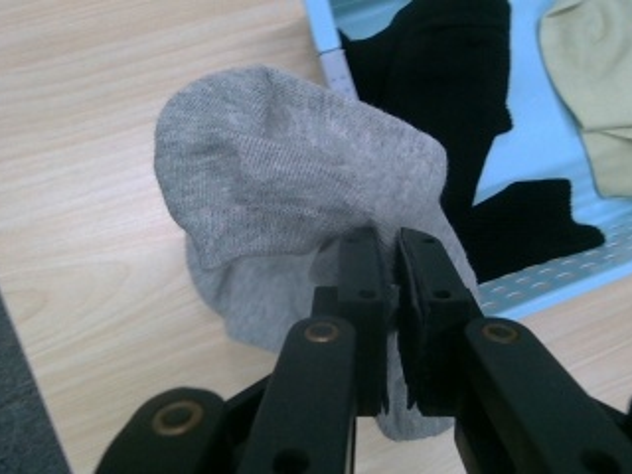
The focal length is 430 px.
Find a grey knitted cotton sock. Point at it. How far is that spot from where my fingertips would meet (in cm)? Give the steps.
Where the fingertips would meet: pixel (382, 265), depth ≈ 11.4 cm
Grey knitted cotton sock: pixel (291, 166), depth ≈ 10.1 cm
Forward = object depth - fingertip depth = 10.1 - 11.4 = -1.3 cm
Right of the fingertips ≈ -2.2 cm
Down from the fingertips ≈ -2.4 cm
Distance = sqrt(forward^2 + right^2 + down^2) = sqrt((-1.3)^2 + (-2.2)^2 + (-2.4)^2) = 3.5 cm
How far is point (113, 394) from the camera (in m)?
0.26
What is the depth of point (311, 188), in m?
0.10
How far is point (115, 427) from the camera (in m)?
0.26
